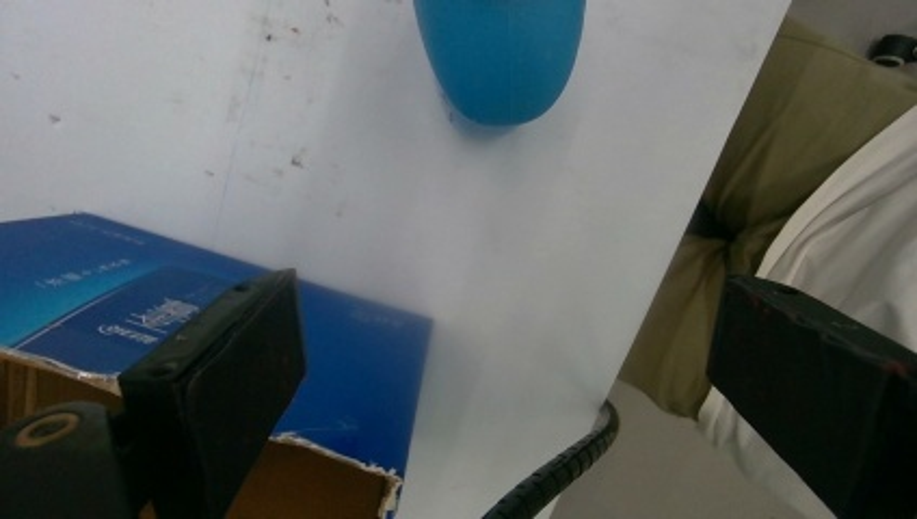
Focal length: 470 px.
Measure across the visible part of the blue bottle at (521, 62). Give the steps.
True size ≈ 4.7 cm
Edge pixels: (431, 62), (574, 62)
Size in the image = 574 - 431 = 143 px
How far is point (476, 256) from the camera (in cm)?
32.6
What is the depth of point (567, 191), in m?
0.318
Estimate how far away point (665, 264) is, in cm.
33.2
